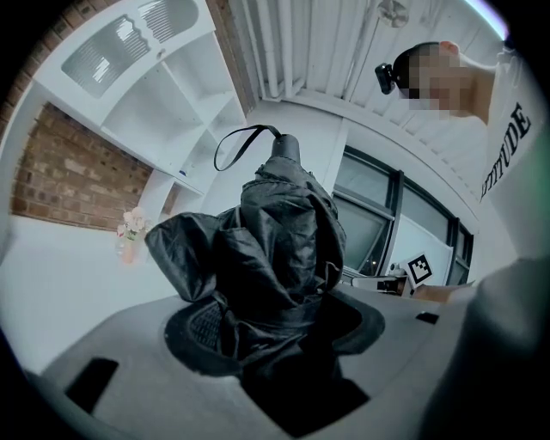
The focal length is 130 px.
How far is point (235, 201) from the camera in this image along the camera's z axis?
44.93 inches

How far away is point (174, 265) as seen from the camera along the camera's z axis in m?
0.062

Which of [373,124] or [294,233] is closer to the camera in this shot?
[294,233]

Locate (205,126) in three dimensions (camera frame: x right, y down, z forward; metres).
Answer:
(-0.382, -0.509, 0.565)

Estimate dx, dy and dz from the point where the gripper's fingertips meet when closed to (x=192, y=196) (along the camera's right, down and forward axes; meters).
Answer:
(-0.595, -0.220, 0.697)

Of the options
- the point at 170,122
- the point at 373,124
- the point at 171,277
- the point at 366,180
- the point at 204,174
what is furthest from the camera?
the point at 366,180

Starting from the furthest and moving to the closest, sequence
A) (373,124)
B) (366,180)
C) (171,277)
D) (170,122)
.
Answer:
(366,180)
(373,124)
(170,122)
(171,277)

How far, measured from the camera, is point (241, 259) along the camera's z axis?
0.233 feet

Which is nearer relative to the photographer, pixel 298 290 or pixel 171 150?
pixel 298 290

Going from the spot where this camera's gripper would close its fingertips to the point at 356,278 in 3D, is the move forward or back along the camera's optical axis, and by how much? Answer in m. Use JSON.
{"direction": "forward", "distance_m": 0.165}

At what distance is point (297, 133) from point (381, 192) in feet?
4.443

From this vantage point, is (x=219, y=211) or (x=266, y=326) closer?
(x=266, y=326)

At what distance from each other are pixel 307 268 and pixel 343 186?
171.6cm

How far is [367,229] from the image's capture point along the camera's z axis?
1394 mm

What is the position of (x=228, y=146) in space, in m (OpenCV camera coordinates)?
(-0.350, -0.539, 0.843)

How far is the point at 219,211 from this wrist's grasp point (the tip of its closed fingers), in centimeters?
116.0

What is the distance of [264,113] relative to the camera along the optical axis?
4.214 feet

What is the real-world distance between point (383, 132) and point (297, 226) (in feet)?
6.108

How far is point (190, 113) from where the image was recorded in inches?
18.89

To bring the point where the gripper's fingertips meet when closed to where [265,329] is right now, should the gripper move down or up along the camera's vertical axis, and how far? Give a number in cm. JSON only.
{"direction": "down", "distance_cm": 1.8}

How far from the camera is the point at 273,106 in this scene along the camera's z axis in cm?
129.7

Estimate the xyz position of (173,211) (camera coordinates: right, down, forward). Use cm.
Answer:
(-75.2, -6.1, 80.3)

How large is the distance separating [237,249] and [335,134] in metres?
1.618

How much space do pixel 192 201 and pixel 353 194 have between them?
152.3 cm

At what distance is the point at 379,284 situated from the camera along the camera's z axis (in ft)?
0.751

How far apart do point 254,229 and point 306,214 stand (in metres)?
0.036

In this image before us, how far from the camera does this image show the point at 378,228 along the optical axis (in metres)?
1.374
